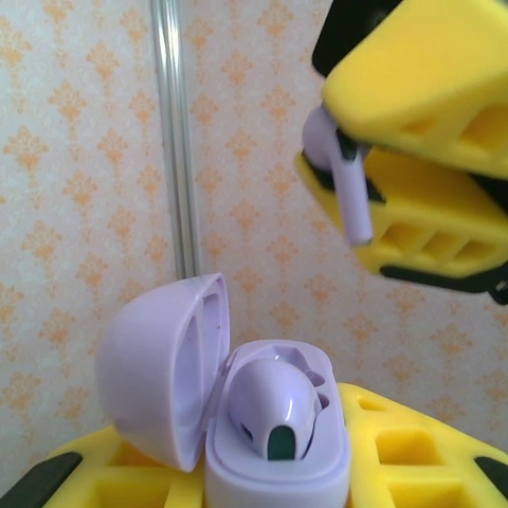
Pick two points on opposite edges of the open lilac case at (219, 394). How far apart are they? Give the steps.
True span ≈ 3.9 cm
Endpoints: (115, 316), (347, 490)
Apparent span = sqrt((347 - 115)^2 + (490 - 316)^2) = 290 px
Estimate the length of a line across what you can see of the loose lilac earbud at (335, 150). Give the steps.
True span ≈ 2.7 cm
Endpoints: (315, 109), (372, 225)
Apparent span = sqrt((372 - 315)^2 + (225 - 109)^2) = 129 px
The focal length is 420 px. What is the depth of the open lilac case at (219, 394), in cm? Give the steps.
Distance from the camera = focal length * true span / apparent span = 420 * 3.9 / 290 = 5.6 cm
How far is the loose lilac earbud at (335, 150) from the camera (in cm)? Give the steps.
Distance from the camera = focal length * true span / apparent span = 420 * 2.7 / 129 = 8.8 cm
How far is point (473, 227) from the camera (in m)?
0.102
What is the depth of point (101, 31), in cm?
60.8
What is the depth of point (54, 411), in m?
0.594
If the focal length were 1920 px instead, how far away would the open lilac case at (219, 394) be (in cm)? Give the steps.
Distance from the camera = focal length * true span / apparent span = 1920 * 3.9 / 290 = 25.8 cm
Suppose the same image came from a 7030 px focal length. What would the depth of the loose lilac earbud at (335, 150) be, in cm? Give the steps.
Distance from the camera = focal length * true span / apparent span = 7030 * 2.7 / 129 = 147.1 cm
